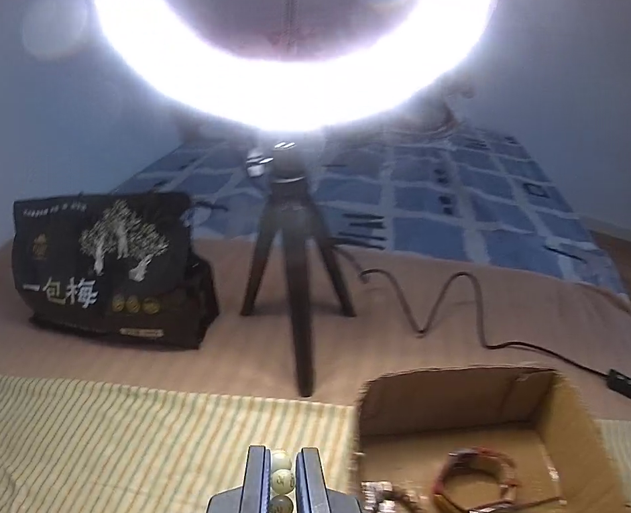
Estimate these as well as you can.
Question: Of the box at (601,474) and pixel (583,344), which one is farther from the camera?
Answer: pixel (583,344)

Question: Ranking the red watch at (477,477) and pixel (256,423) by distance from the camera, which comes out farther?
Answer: pixel (256,423)

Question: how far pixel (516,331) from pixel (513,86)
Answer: 126.1 centimetres

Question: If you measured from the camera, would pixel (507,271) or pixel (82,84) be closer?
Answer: pixel (507,271)

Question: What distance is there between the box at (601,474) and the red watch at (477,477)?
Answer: 9.4 centimetres

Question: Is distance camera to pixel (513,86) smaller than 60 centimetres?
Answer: no

